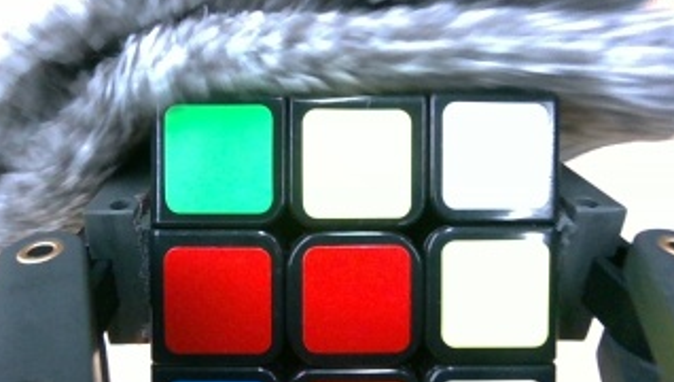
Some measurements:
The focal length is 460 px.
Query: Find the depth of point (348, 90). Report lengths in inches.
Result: 3.0 inches.
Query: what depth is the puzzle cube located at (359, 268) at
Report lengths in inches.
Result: 2.9 inches.
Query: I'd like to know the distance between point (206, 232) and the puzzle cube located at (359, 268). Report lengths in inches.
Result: 1.0 inches.
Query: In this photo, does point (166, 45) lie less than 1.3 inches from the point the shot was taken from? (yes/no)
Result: No.
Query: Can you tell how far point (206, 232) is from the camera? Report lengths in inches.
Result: 2.8 inches.
